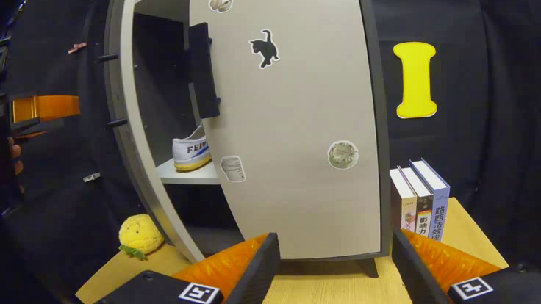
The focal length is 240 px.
Between pixel (x=153, y=56) and the shelf at (x=190, y=175), what's closest to the camera? Reply in plain English.

Pixel (x=153, y=56) and the shelf at (x=190, y=175) differ in depth, and the closer of them is the shelf at (x=190, y=175).

Measure the straight-line distance from the shelf at (x=190, y=175) to pixel (x=284, y=214). No need to be exact. Reply in plain English.

The Euclidean distance from the shelf at (x=190, y=175) to pixel (x=284, y=214) measures 197 millimeters.

the camera and pixel (x=284, y=214) less than 800 millimeters apart? Reply YES or NO.

YES

Pixel (x=153, y=56) and pixel (x=428, y=51): distance? No need to be exact. Reply in plain English.

A string stretched from pixel (x=153, y=56) to pixel (x=428, y=51) would measure 898 millimeters.

